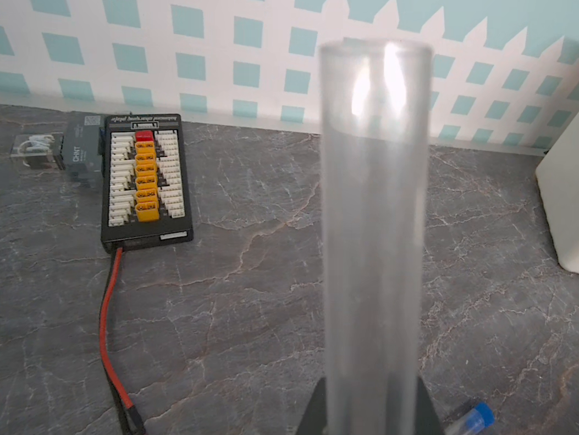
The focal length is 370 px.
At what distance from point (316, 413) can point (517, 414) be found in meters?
0.31

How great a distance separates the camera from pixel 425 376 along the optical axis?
312mm

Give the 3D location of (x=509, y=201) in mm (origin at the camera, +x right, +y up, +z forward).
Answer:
(293, 19, 442)

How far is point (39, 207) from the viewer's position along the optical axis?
36.7cm

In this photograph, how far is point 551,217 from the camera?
41.6cm

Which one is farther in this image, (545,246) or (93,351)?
(545,246)

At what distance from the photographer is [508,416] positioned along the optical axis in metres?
0.30

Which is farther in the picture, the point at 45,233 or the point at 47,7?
the point at 47,7

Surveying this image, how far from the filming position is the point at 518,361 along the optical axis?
0.33 meters

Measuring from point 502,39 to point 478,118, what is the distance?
119 mm

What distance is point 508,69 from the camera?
0.44m

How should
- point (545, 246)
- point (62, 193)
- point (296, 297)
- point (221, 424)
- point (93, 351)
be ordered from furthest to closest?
1. point (545, 246)
2. point (62, 193)
3. point (296, 297)
4. point (93, 351)
5. point (221, 424)

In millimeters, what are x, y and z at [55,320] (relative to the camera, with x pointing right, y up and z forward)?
(-164, -69, 317)

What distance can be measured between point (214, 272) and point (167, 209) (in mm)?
68

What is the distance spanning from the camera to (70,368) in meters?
0.30

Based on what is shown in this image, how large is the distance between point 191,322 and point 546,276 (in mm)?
376

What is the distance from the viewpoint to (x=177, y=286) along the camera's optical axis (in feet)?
1.11

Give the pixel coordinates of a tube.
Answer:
[373, 214]
